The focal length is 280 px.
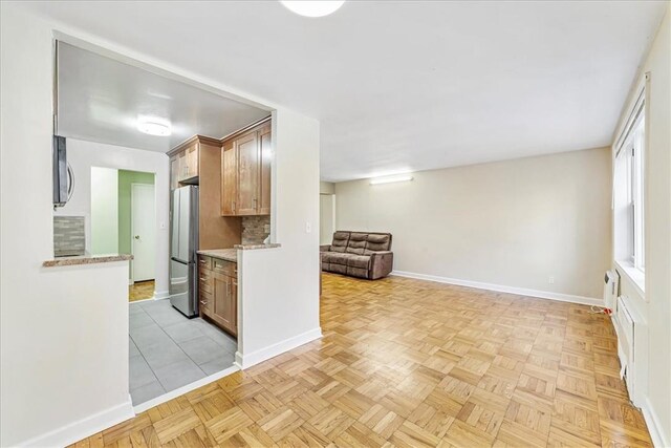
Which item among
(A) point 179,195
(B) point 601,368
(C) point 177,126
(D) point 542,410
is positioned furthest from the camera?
(A) point 179,195

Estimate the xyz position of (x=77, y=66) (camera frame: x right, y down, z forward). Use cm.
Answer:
(-178, -109, 195)

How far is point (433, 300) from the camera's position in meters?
4.36

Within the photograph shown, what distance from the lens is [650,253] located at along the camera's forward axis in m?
1.69

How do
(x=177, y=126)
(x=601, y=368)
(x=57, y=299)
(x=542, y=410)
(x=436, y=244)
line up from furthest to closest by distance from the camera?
(x=436, y=244), (x=177, y=126), (x=601, y=368), (x=542, y=410), (x=57, y=299)

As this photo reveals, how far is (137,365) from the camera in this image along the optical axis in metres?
2.40

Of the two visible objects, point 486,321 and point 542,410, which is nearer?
point 542,410

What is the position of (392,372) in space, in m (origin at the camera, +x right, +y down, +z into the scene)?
(0.47, 1.22, 2.30)

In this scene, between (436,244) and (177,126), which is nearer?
(177,126)

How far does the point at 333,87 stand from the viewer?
7.37 ft

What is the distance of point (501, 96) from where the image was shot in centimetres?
239

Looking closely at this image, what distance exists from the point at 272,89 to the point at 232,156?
4.98ft

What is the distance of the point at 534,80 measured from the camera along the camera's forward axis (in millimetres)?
2113

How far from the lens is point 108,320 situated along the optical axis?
1.72 metres

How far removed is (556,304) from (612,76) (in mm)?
3268

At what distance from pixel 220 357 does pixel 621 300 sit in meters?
3.59

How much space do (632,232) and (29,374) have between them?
17.5 feet

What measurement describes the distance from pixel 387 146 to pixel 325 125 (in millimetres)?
1232

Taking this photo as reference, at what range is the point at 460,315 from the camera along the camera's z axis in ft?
12.1

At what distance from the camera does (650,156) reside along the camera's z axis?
5.63 feet

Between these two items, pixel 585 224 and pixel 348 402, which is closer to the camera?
pixel 348 402

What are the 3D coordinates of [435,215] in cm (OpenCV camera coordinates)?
(204, -17, 575)

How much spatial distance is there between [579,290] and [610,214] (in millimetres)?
1160
